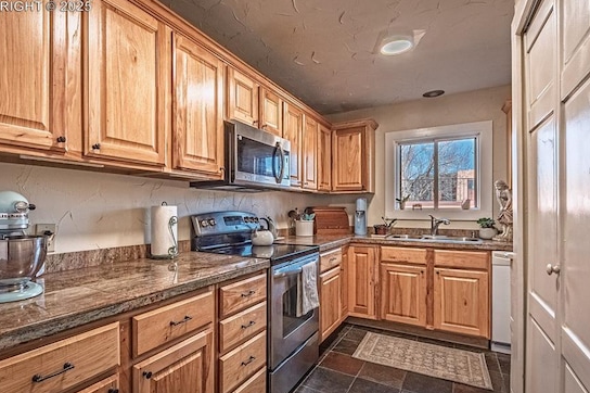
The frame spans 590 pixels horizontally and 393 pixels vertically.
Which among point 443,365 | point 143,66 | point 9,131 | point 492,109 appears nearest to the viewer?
point 9,131

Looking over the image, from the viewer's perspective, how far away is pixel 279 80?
2.94 metres

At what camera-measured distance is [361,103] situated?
3.47 meters

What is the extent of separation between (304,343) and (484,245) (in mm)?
1696

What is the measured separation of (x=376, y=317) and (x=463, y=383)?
3.16ft

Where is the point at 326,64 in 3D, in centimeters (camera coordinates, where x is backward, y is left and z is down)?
(-253, -27, -111)

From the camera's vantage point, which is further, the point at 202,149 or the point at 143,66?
the point at 202,149

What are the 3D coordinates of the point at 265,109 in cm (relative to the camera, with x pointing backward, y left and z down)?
(-235, 23, -68)

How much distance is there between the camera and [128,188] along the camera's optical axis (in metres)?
1.76

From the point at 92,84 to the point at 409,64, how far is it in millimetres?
2268

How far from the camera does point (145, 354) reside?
109 cm

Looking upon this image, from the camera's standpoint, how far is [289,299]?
75.9 inches

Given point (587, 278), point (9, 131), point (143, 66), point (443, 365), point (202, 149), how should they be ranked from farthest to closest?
point (443, 365)
point (202, 149)
point (143, 66)
point (9, 131)
point (587, 278)

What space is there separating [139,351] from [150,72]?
125cm

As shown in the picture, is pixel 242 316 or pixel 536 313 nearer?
pixel 536 313

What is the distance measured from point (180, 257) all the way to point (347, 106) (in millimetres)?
2673

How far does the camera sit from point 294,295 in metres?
1.98

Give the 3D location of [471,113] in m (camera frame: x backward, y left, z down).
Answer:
(-3.08, -1.85, -0.87)

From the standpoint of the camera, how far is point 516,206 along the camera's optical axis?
1358mm

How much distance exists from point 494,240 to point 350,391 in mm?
1882

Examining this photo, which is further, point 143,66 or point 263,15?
point 263,15

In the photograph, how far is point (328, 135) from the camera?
137 inches

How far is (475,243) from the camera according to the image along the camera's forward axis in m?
2.48
